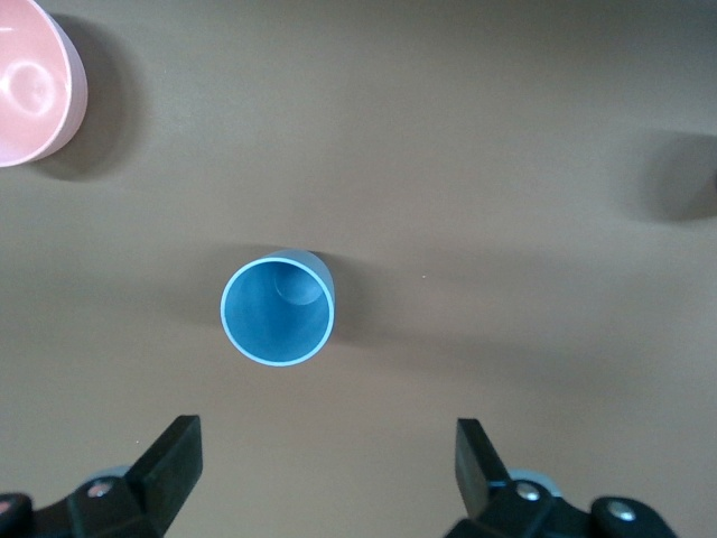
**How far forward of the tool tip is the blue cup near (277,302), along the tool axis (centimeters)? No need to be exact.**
approx. 23 centimeters

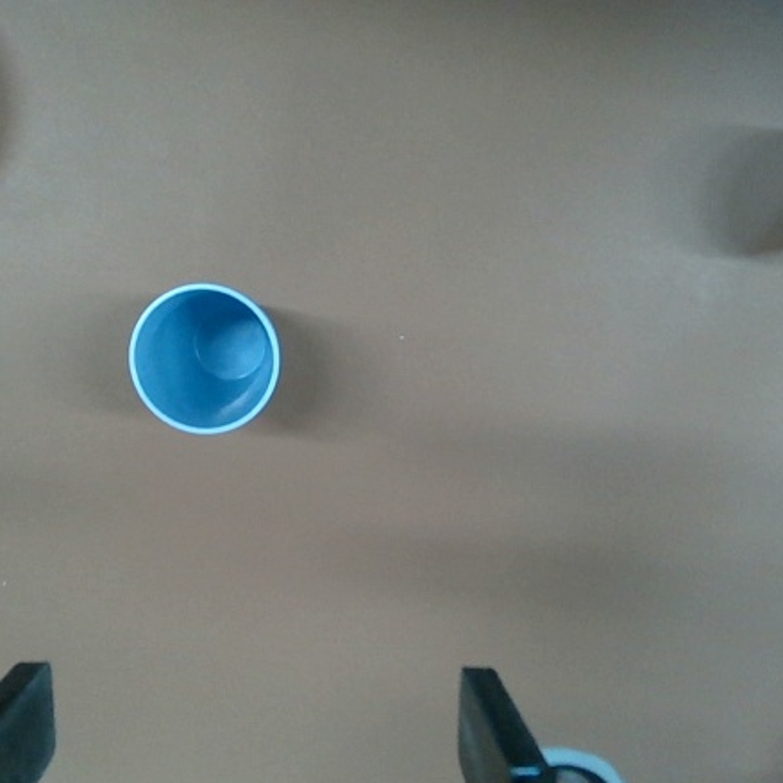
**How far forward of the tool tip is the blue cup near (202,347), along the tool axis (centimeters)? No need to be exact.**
approx. 31 centimeters

